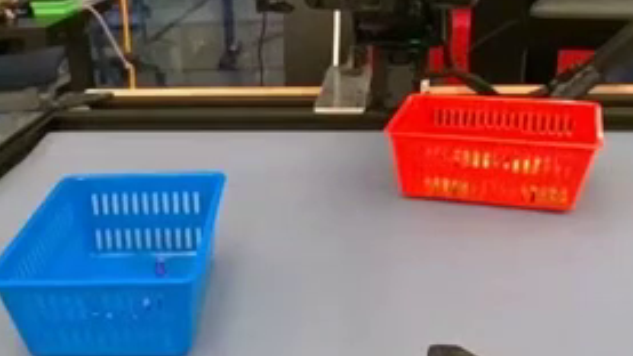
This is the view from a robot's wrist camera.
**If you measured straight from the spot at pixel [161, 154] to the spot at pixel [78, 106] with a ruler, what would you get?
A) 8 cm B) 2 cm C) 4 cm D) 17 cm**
D)

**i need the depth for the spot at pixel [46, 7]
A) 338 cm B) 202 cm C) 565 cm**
B)

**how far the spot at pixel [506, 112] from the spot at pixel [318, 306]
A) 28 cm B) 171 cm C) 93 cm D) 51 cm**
A)

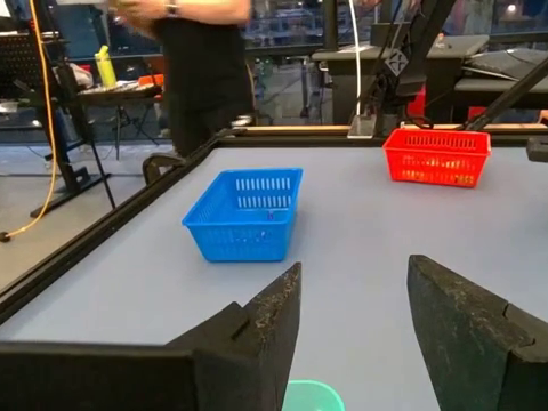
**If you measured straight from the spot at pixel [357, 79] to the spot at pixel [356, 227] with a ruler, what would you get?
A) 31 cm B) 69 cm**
B)

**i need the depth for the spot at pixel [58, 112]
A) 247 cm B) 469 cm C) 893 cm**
A)

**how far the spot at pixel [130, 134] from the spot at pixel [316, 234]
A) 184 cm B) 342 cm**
B)

